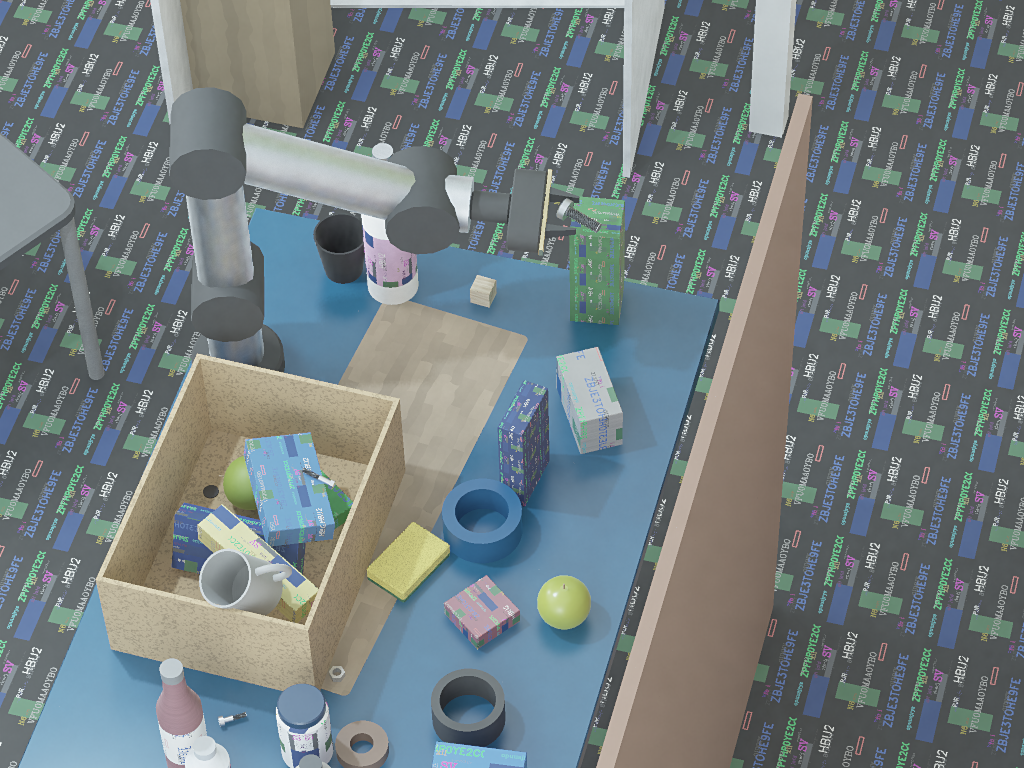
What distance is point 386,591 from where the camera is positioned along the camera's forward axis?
176.61 inches

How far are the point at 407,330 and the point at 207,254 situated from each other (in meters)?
0.414

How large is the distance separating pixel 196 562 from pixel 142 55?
1973mm

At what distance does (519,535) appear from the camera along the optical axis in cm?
452.3

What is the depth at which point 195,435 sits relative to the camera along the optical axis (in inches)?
180.76

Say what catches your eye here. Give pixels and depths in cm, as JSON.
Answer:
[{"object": "block", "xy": [483, 291], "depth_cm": 477.6}, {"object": "bottle", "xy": [178, 714], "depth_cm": 419.0}]

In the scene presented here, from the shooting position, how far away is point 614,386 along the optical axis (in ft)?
15.422

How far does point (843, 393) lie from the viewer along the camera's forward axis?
18.660 ft

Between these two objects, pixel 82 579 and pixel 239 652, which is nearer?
pixel 239 652

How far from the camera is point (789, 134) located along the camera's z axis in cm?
437.3

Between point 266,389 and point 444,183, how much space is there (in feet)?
1.274

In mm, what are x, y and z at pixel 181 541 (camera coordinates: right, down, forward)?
(-460, 219, 4475)

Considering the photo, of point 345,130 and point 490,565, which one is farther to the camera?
point 345,130

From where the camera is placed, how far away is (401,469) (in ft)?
15.052

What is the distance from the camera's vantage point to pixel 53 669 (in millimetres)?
5369

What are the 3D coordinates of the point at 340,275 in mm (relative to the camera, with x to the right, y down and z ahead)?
(-256, -162, 4810)

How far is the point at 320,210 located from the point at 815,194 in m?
0.920

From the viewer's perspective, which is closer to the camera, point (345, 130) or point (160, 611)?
point (160, 611)
